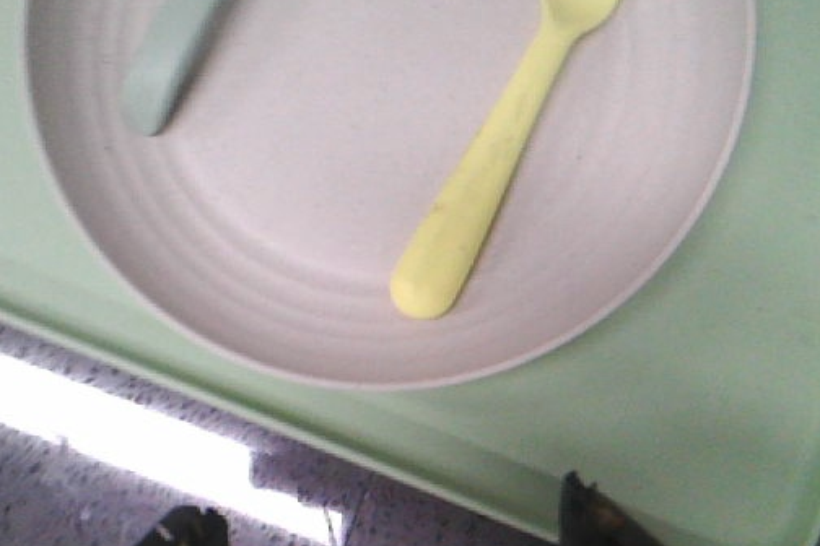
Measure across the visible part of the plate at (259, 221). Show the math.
Real size ≈ 20.2 cm
Edge pixels: (54, 179), (718, 179)
Size in pixels = 718 − 54 = 664 px
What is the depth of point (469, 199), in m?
0.265
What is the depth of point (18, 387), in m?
0.274
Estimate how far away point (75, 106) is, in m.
0.256
